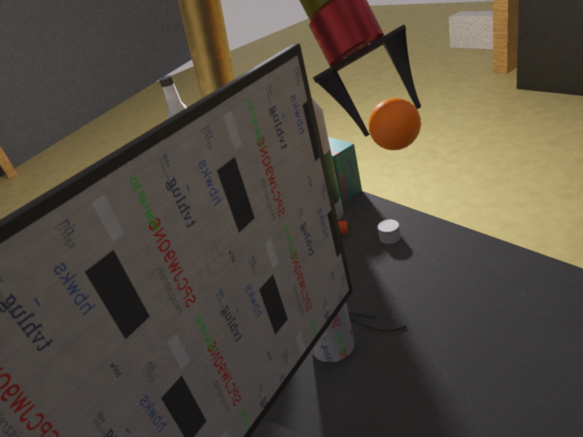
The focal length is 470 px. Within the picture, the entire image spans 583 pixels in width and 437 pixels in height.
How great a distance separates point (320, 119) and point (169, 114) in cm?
43.9

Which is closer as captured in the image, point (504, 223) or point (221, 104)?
point (221, 104)

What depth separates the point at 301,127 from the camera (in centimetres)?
47.1

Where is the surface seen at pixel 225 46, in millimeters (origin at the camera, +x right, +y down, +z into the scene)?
(-96, -249, 687)

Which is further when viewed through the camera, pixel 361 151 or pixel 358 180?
pixel 361 151

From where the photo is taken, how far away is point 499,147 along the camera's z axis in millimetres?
2426

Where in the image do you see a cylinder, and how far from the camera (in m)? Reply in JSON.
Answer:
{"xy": [389, 231], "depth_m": 0.876}

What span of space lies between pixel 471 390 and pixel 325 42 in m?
0.480

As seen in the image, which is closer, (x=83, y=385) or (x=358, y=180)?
(x=83, y=385)

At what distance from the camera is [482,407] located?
0.584 metres

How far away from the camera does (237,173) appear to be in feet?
1.333

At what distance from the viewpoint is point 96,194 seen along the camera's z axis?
0.302 metres

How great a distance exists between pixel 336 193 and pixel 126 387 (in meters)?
0.687

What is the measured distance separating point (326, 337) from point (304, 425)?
0.384ft

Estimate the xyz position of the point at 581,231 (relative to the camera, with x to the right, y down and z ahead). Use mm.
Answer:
(1088, 51, 1778)

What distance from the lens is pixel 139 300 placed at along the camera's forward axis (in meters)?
0.341

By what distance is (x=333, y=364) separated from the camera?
0.690 metres

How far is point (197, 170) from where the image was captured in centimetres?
36.8
